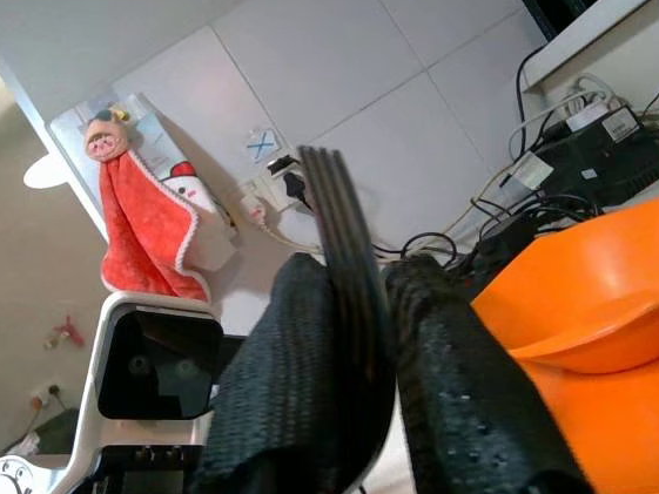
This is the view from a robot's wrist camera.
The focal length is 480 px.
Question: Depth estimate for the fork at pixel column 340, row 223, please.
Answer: 3.6 inches

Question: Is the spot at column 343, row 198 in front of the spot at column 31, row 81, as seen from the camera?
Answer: yes

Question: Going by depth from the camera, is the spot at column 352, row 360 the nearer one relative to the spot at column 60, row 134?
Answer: yes

